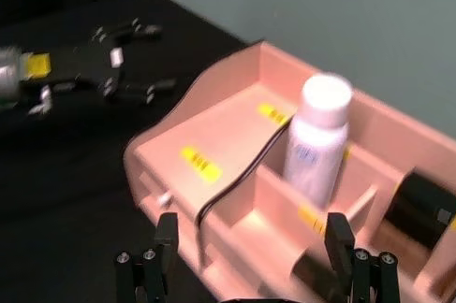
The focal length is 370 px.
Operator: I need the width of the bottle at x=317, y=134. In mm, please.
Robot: 43
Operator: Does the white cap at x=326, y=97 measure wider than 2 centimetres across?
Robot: yes
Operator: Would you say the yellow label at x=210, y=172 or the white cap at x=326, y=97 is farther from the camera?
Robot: yellow label
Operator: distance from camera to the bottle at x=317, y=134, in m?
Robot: 0.263
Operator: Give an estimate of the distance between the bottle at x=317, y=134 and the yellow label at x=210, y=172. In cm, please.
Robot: 11.8
